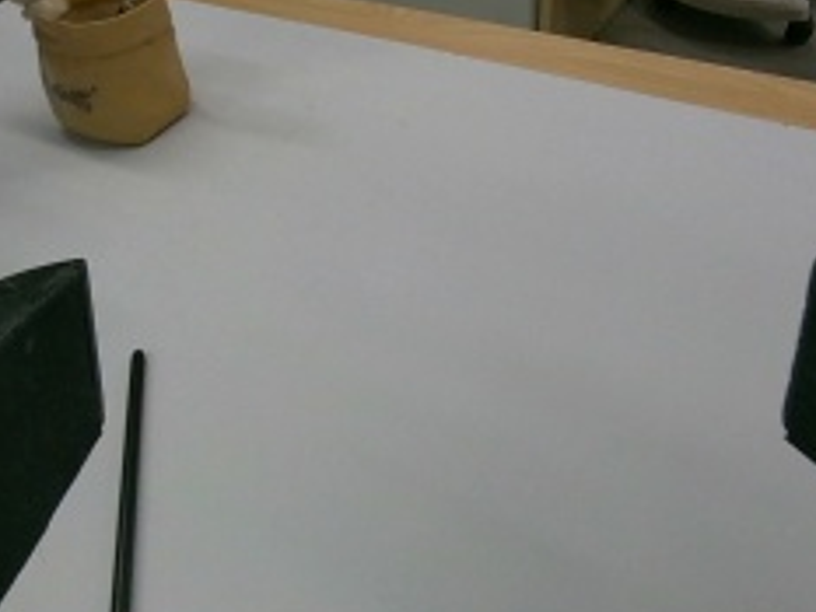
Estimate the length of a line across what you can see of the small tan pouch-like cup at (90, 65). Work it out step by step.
Real span ≈ 7.4 cm
Edges: (42, 78), (171, 46)
Span in pixels = √((171 - 42)² + (78 - 46)²) = 133 px
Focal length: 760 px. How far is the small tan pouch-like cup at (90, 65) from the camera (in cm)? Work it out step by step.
Distance = focal length × real span / span in pixels = 760 × 7.4 / 133 = 42.3 cm
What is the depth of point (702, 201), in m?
0.361
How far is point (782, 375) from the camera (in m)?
0.277
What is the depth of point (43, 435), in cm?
7.8
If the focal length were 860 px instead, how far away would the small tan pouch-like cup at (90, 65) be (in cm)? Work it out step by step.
Distance = focal length × real span / span in pixels = 860 × 7.4 / 133 = 47.8 cm
